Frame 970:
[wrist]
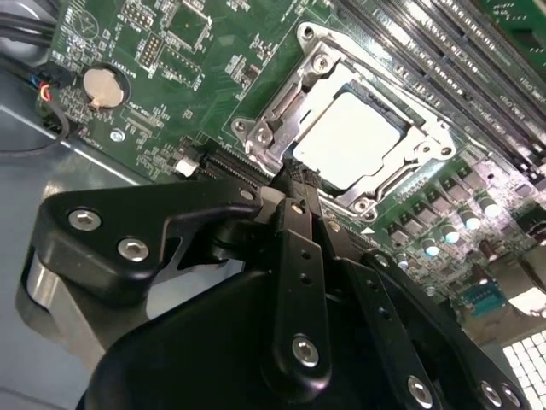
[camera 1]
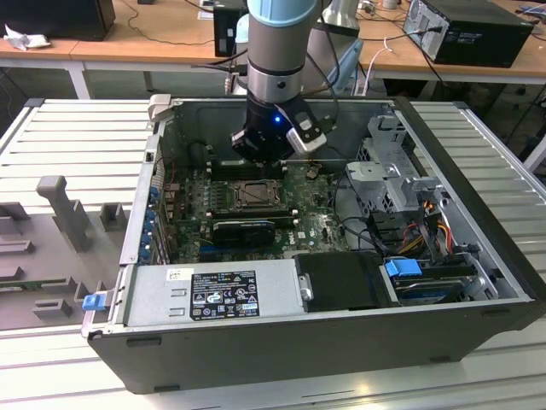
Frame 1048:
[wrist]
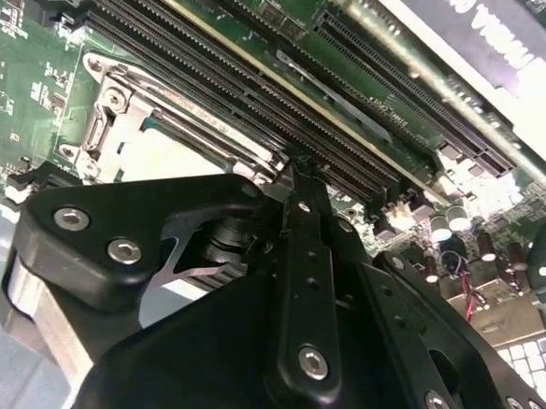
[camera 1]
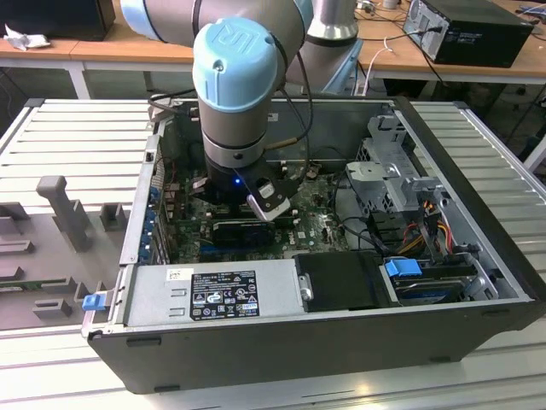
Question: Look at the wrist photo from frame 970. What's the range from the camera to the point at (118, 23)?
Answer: 15.4 cm

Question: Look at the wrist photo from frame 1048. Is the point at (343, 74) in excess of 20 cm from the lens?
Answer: nope

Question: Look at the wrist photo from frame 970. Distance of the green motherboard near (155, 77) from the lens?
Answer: 16.7 cm

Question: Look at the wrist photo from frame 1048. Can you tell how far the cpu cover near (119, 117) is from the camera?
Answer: 15.1 cm

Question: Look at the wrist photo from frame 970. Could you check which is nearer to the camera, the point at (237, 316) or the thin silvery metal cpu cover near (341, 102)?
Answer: the point at (237, 316)

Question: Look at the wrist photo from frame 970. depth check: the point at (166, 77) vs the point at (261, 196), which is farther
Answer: the point at (166, 77)

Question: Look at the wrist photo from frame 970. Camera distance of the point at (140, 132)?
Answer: 18.5 cm

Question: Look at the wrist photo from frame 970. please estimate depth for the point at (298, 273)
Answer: 8.4 cm

